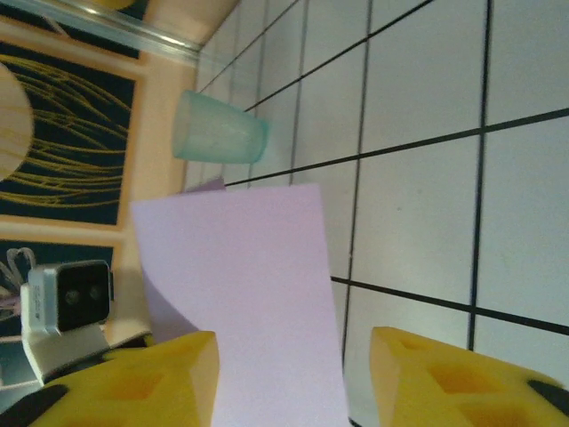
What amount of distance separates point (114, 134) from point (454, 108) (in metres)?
0.679

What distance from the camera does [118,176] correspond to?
713 mm

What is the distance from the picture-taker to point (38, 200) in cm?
64.6

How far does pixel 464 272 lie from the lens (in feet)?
0.643

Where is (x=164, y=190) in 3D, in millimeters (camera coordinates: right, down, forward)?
(-257, -57, 755)

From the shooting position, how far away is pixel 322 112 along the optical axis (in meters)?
0.329

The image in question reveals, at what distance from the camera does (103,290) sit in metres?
0.241

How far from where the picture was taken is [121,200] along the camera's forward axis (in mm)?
715

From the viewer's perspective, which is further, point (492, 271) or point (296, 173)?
point (296, 173)

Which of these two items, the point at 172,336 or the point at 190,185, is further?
the point at 190,185

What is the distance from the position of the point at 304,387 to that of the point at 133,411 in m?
0.156

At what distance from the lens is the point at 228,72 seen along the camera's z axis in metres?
0.564

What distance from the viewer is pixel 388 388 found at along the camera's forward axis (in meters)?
0.079

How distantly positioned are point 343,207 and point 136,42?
64.5 centimetres

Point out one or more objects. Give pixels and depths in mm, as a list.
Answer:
- sheet [239, 294]: 197 mm

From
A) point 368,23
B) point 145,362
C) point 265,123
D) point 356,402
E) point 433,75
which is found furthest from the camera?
point 265,123

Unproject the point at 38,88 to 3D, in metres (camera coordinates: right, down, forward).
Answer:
(-0.457, -0.240, 0.647)

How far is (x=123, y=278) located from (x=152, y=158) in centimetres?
25.7
